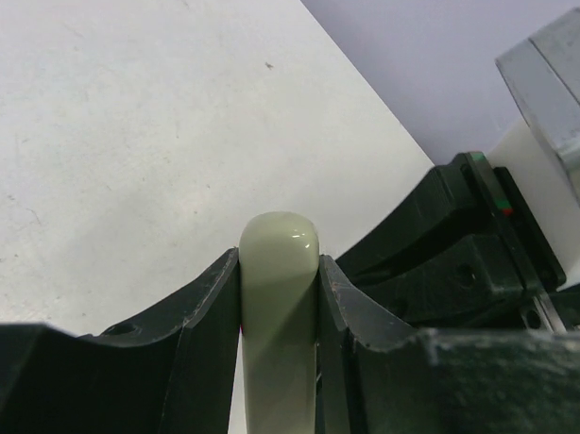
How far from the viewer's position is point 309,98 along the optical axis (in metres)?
0.579

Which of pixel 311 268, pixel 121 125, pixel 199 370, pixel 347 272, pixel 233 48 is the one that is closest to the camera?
pixel 199 370

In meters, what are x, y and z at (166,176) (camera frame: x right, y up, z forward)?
(-0.135, 0.044, 0.407)

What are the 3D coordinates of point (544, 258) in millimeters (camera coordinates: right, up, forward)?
(86, -14, 124)

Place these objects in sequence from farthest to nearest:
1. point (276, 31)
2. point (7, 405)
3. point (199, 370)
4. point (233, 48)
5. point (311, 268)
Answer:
1. point (276, 31)
2. point (233, 48)
3. point (311, 268)
4. point (199, 370)
5. point (7, 405)

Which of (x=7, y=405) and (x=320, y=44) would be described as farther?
(x=320, y=44)

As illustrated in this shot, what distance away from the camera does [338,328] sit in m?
0.078

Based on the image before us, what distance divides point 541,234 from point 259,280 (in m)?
0.099

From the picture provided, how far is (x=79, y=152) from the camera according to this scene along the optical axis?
1.210 feet

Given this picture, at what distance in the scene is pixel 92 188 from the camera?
0.362 m

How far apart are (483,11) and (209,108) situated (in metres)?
0.440

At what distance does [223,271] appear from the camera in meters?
0.118

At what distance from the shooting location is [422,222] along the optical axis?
5.78 inches

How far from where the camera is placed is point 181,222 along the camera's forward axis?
0.398 metres

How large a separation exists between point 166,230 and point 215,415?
1.008ft

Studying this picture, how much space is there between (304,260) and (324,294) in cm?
1.9

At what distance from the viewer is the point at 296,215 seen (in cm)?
13.3

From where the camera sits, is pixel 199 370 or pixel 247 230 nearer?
pixel 199 370

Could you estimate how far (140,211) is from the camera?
1.242 ft

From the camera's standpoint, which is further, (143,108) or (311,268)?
(143,108)

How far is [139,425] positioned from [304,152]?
48.9 centimetres

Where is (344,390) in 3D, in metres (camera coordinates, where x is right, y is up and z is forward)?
(0.010, -0.032, 0.067)

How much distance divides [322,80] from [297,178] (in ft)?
0.687
